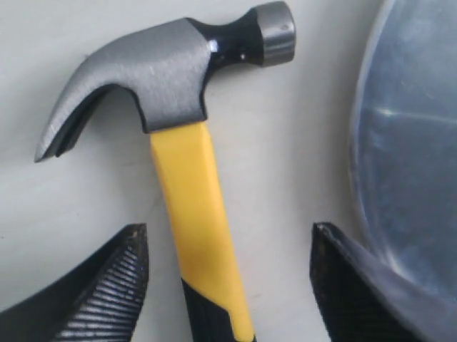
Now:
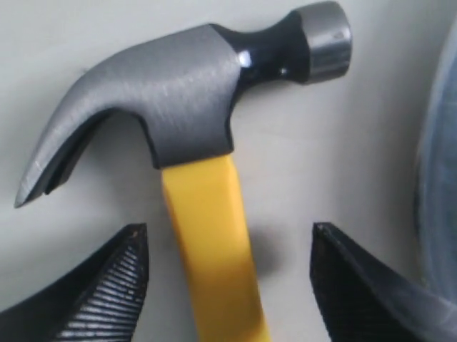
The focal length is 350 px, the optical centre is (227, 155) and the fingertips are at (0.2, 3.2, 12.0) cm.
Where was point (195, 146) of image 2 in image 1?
[176, 114]
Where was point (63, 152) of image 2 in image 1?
[72, 119]
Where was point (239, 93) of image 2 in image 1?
[211, 73]
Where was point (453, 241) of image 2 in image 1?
[384, 198]
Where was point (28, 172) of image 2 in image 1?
[45, 133]
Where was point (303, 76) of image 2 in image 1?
[259, 60]
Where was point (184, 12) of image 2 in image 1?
[166, 10]
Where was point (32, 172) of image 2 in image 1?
[48, 133]
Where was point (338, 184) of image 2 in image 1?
[293, 151]
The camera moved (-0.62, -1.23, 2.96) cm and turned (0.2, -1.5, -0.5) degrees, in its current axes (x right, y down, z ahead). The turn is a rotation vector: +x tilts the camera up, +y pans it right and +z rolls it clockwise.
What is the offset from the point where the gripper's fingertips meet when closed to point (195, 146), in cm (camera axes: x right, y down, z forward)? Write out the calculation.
Match in image 1: (176, 114)
Lens distortion: small
Without the rotation = (176, 114) rotated by (-0.2, 1.5, 0.5) degrees = (186, 115)
Parallax in y = 115 − 146 = -31 px
Pixels from centre = 115 − 155 = -40 px
Depth = (focal length × move down − pixels from centre × move ahead) ÷ parallax = (350 × (-1.23) − (-40) × 2.96) ÷ (-31) = (-430.5 − (-118.4)) ÷ (-31) = -312.1 ÷ (-31) = 10.1 cm
Right of the camera = (x − centre x) × depth ÷ focal length = (195 − 227) × 10.1 ÷ 350 = -0.9 cm
Down from the camera = (y − centre y) × depth ÷ focal length = (146 − 155) × 10.1 ÷ 350 = -0.3 cm
From the fingertips = (right, down, depth) − fingertips = (-0.9, -0.3, 10.1) − (0.2, 3.2, 12.0) = (-1.1, -3.5, -1.9) cm
Between the fingers? no
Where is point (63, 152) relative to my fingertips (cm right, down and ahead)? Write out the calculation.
Match in image 1: (72, 119)
Lens distortion: small
Without the rotation = (72, 119) rotated by (-0.2, 1.5, 0.5) degrees = (83, 119)
Parallax in y = 119 − 152 = -33 px
Pixels from centre = 119 − 155 = -36 px
Depth = (focal length × move down − pixels from centre × move ahead) ÷ parallax = (350 × (-1.23) − (-36) × 2.96) ÷ (-33) = (-430.5 − (-106.56)) ÷ (-33) = -323.94 ÷ (-33) = 9.8 cm
Right of the camera = (x − centre x) × depth ÷ focal length = (63 − 227) × 9.8 ÷ 350 = -4.6 cm
Down from the camera = (y − centre y) × depth ÷ focal length = (152 − 155) × 9.8 ÷ 350 = -0.1 cm
From the fingertips = (right, down, depth) − fingertips = (-4.6, -0.1, 9.8) − (0.2, 3.2, 12.0) = (-4.8, -3.3, -2.2) cm
Between the fingers? no
